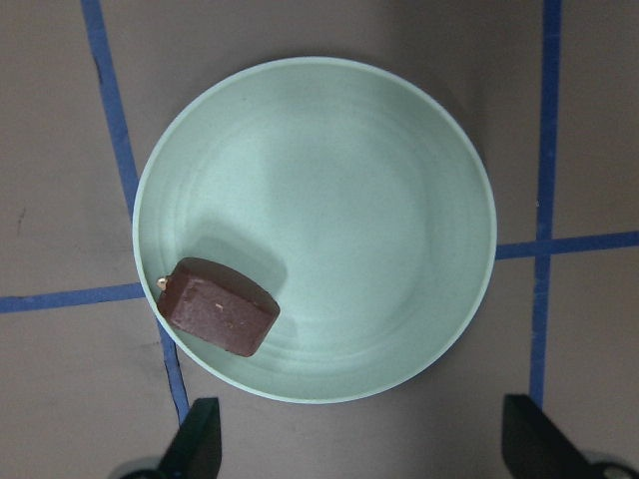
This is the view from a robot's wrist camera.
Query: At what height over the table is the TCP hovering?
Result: 13.2 cm
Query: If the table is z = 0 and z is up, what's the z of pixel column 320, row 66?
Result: 2.3 cm
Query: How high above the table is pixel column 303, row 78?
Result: 1.7 cm
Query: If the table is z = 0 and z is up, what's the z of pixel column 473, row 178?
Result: 2.2 cm
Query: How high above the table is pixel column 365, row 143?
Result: 0.0 cm
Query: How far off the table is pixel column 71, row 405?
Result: 0.0 cm
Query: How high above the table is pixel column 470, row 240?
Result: 1.7 cm
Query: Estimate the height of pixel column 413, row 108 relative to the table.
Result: 1.8 cm
